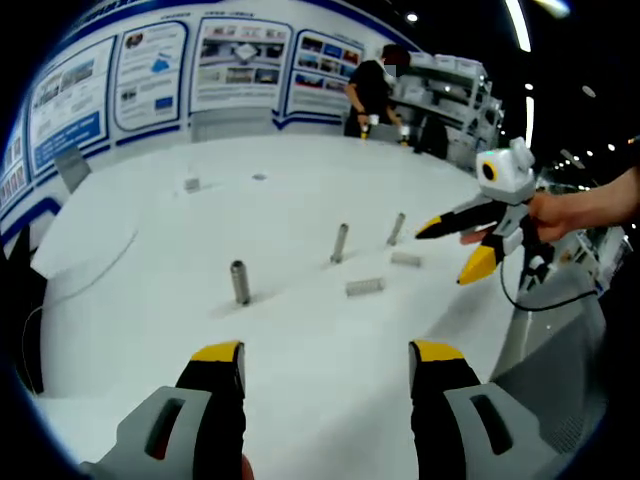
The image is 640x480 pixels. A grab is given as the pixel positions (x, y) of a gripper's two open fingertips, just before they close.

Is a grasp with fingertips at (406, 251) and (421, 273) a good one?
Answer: Yes

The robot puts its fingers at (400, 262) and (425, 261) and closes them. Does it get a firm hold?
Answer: No

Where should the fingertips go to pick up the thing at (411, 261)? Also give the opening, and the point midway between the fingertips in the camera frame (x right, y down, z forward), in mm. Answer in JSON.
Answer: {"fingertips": [[405, 252], [412, 272]], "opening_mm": 49, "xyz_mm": [137, 27, 320]}

